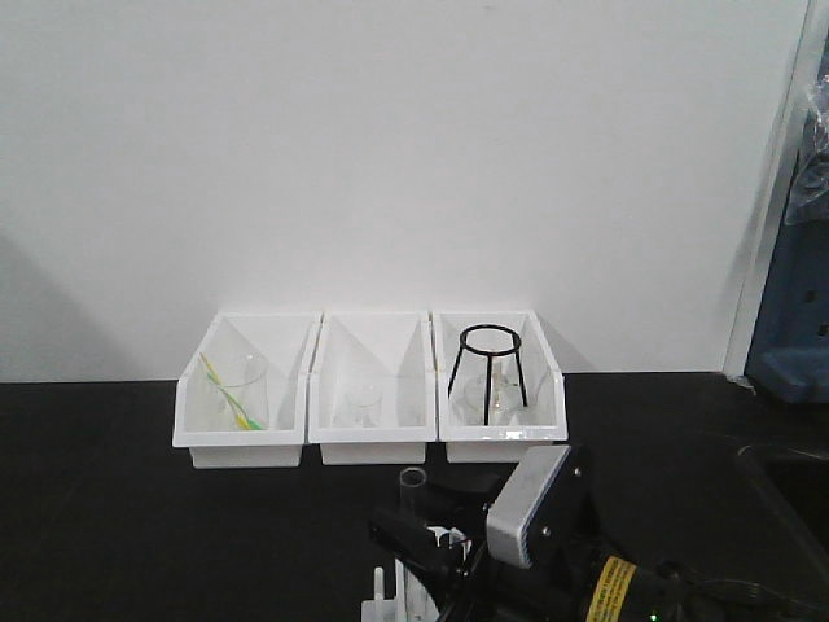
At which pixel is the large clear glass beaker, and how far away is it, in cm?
(241, 379), 95.7 cm
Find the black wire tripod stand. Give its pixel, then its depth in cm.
(491, 341), 95.7 cm
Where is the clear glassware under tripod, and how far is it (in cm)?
(466, 401), 92.0 cm
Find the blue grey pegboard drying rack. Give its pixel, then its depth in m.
(789, 349), 0.955 m
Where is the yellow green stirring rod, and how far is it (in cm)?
(245, 420), 86.2 cm
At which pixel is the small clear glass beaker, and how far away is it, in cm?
(367, 399), 91.7 cm
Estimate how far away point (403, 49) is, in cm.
80.4
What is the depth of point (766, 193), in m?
0.886
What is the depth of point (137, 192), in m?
0.874
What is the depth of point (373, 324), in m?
0.947
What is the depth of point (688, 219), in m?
0.914
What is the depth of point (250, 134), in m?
0.841
